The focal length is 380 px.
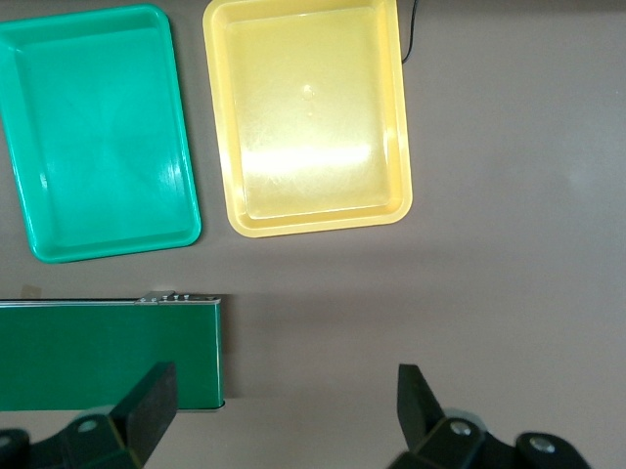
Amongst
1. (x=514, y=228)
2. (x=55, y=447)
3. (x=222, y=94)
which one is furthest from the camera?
(x=514, y=228)

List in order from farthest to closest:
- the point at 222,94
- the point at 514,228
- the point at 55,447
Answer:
the point at 514,228, the point at 222,94, the point at 55,447

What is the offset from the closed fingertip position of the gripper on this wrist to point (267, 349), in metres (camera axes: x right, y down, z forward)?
(-0.063, 0.116, 0.421)

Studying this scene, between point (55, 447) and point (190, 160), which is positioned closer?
point (55, 447)

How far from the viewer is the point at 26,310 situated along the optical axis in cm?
50.8

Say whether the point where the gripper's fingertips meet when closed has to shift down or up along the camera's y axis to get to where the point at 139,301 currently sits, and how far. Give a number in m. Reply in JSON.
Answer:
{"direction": "down", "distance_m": 0.030}

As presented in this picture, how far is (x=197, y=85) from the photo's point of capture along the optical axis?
543 millimetres

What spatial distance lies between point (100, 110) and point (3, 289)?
31.3cm

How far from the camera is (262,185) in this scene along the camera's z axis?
0.56 meters

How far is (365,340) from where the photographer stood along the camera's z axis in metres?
0.58

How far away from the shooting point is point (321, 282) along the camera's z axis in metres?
0.57

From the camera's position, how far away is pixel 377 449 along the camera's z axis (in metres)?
0.60

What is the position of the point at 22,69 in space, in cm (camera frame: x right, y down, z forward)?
(-42.2, -23.9, 54.0)

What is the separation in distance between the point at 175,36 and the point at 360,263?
423 mm

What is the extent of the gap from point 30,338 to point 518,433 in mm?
743

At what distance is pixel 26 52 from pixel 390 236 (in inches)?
23.20

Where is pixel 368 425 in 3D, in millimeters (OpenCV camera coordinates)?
(84, 302, 600)

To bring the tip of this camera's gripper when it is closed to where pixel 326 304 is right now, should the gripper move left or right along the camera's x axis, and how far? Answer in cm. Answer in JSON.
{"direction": "right", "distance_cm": 2.7}

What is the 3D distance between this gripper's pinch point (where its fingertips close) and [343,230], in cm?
41.1

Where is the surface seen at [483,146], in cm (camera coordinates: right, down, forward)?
(24.7, -13.3, 55.4)

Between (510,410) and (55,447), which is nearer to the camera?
(55,447)

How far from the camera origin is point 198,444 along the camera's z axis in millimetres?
602

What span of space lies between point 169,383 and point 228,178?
421 mm

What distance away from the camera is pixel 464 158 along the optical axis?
1.823 ft

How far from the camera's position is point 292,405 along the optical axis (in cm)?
59.5

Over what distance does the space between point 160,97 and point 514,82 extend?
512 millimetres
